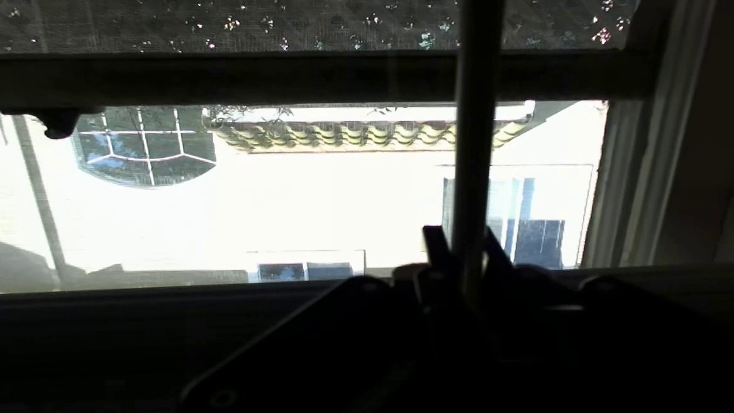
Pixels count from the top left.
Can you tell me which is farther away, the spot at pixel column 411, row 95 or the spot at pixel column 189, row 390? The spot at pixel column 411, row 95 is further away.
How far would I have to move to get from the spot at pixel column 189, row 390 to the spot at pixel column 549, row 42 in a straight line? About 31.8 centimetres apart.
What's the depth of the spot at pixel column 651, row 20 in this frame? The camera is 28.3 centimetres from the spot at pixel column 651, row 20.
How far apart are the spot at pixel column 208, row 60 and the spot at pixel column 651, row 20 in real space, point to point? It's about 26.7 centimetres.
Depth of the spot at pixel column 517, row 75 from the viewer? It's roughly 27.9 centimetres from the lens.
